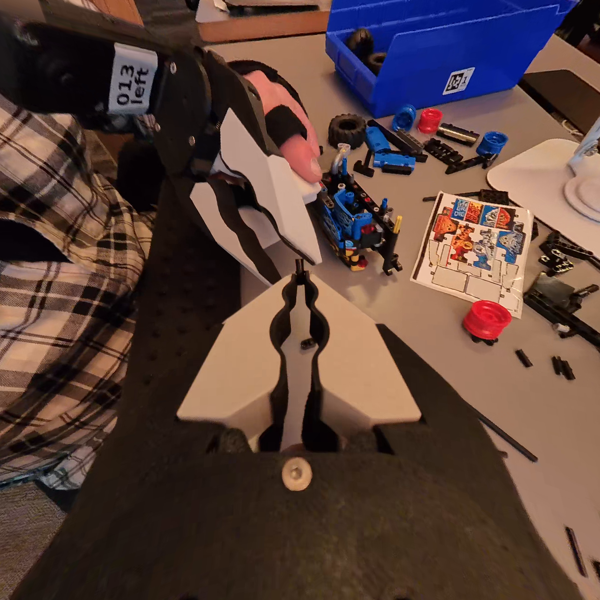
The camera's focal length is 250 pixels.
Operator: Compare the black pin @ x=299, y=266 with the spot at pixel x=469, y=332: which one is closer to the camera? Answer in a sentence.
Robot: The black pin @ x=299, y=266 is in front.
Operator: The spot at pixel x=196, y=82 is how far from the camera? [millimetres] Tell me briefly.
Robot: Looks like 151 mm.
Operator: What's the distance from my viewpoint to the spot at pixel x=421, y=300? [millimetres] Tell me briefly.
Robot: 260 mm, roughly.
Operator: Need to know the nearer one: the spot at pixel x=222, y=134 or the spot at pixel x=240, y=414. Tell me briefly.
Robot: The spot at pixel x=240, y=414, I think.
Operator: Verify: the spot at pixel x=443, y=204 has smaller depth from the camera than the spot at pixel x=252, y=367. Answer yes or no.
Robot: no
Operator: Give the 3D distance separating the spot at pixel x=421, y=300 and the black pin @ x=299, y=266. [millimetres] Tell me briefly.
Robot: Approximately 172 mm.
Operator: How far from the spot at pixel x=222, y=134 is the spot at pixel x=196, y=82? [millimetres] Tell me briefly.
Robot: Looks like 33 mm.
